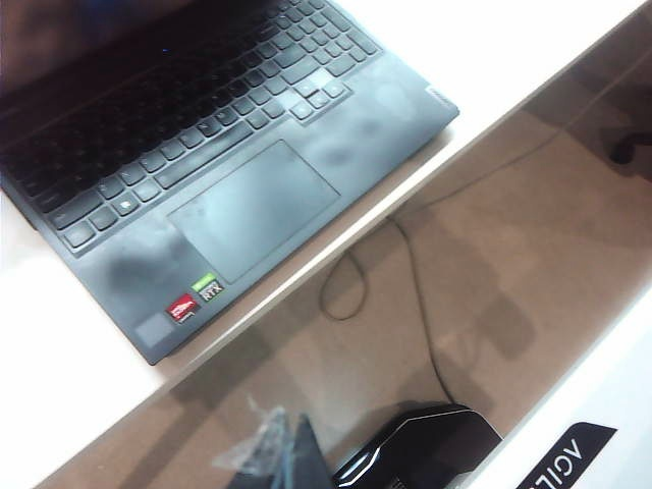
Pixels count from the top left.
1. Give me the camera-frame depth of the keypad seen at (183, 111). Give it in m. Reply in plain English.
Maybe 0.404 m.
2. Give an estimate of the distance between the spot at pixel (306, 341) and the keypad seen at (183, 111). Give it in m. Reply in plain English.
About 0.795 m.
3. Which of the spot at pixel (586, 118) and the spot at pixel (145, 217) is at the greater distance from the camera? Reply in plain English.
The spot at pixel (586, 118) lies farther out.
